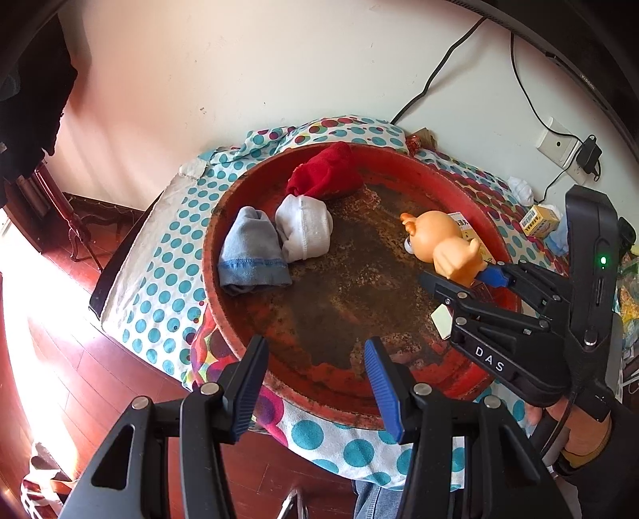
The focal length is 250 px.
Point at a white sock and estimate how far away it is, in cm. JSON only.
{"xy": [302, 218], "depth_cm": 20.4}
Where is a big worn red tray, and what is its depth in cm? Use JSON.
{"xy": [347, 296], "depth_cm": 21.9}
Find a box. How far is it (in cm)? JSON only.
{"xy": [469, 229], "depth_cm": 23.9}
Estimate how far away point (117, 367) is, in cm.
65.9
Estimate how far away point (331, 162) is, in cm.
22.9
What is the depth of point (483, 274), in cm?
17.2
